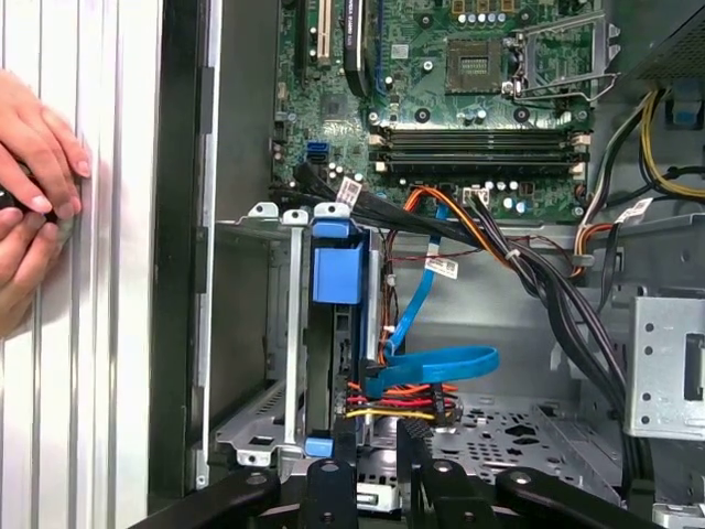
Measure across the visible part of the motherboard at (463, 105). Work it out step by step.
Real size ≈ 24.5 cm
Edge pixels: (277, 95), (591, 112)
Size in the image = √((591 − 277)² + (112 − 95)²) = 314 px
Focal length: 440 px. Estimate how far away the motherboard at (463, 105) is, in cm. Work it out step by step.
Distance = focal length × real size ÷ size in the image = 440 × 24.5 ÷ 314 = 34.3 cm
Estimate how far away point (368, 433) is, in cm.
22.9
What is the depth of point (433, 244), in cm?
30.1
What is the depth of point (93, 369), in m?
0.405
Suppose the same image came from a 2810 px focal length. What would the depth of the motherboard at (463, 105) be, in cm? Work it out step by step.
Distance = focal length × real size ÷ size in the image = 2810 × 24.5 ÷ 314 = 219.3 cm
